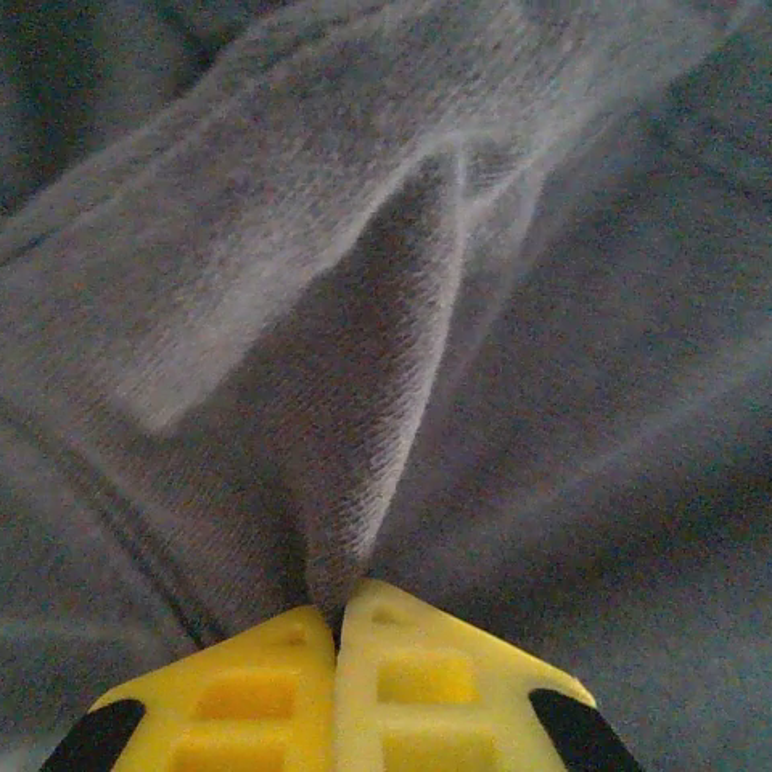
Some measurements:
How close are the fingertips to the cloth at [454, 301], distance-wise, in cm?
5.1 cm
